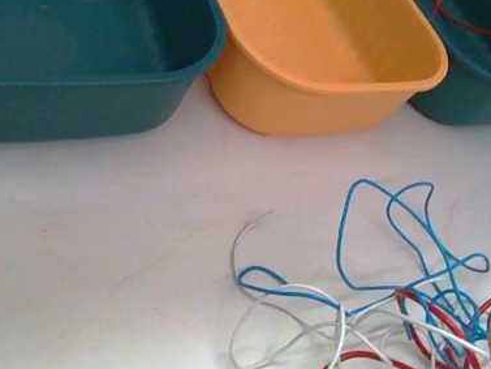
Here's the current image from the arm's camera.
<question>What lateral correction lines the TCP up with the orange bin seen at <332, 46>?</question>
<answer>8.3cm to the right</answer>
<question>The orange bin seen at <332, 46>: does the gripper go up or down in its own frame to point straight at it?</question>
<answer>down</answer>
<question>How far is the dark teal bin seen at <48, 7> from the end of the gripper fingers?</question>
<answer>29.2cm</answer>
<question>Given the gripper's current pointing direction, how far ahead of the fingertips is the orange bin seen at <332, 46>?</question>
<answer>33.5cm</answer>
